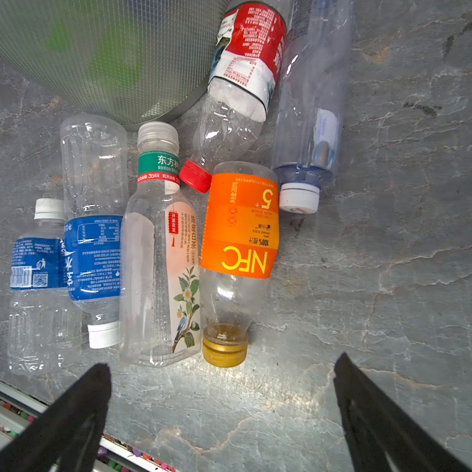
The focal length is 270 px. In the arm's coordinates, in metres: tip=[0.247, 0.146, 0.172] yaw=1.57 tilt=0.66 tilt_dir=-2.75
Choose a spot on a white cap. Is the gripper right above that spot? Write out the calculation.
White cap: pixel (299, 199)
Going straight down, the gripper lands at: (269, 308)
Offset right in the picture: about 0.031 m
Offset up in the picture: about 0.086 m
Picture right, in the arm's axes = (cos(yaw), sin(yaw)) = (cos(1.57), sin(1.57)) = (0.001, 1.000)
Picture up, in the arm's axes = (-sin(yaw), cos(yaw)) = (-1.000, 0.001)
Move = offset right * picture right + offset up * picture up = 0.031 * (0.001, 1.000) + 0.086 * (-1.000, 0.001) = (-0.086, 0.031) m
Target = tip + move = (0.247, 0.146) + (-0.086, 0.031) = (0.161, 0.177) m
Length of the move = sqrt((-0.086)^2 + 0.031^2) = 0.091 m
Lined up (within 0.02 m)? 0.091 >= 0.02, so no
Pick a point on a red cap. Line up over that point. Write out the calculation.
Red cap: pixel (196, 177)
Going straight down, the gripper lands at: (269, 308)
Offset right in the picture: about -0.060 m
Offset up in the picture: about 0.114 m
Picture right, in the arm's axes = (cos(yaw), sin(yaw)) = (cos(1.57), sin(1.57)) = (0.001, 1.000)
Picture up, in the arm's axes = (-sin(yaw), cos(yaw)) = (-1.000, 0.001)
Move = offset right * picture right + offset up * picture up = -0.060 * (0.001, 1.000) + 0.114 * (-1.000, 0.001) = (-0.114, -0.060) m
Target = tip + move = (0.247, 0.146) + (-0.114, -0.060) = (0.133, 0.086) m
Length of the move = sqrt((-0.114)^2 + (-0.060)^2) = 0.129 m
Lined up already (within 0.02 m)? 0.129 >= 0.02, so no
